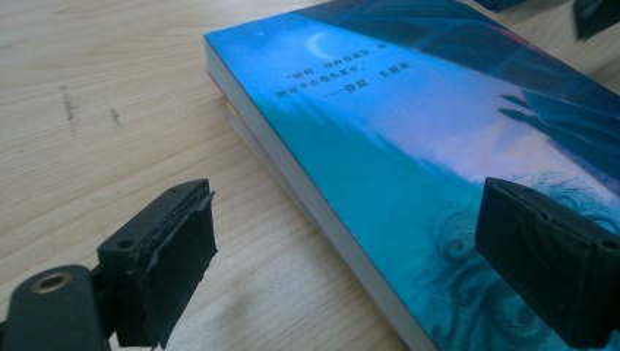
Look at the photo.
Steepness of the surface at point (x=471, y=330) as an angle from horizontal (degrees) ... 3
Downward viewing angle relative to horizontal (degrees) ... 57
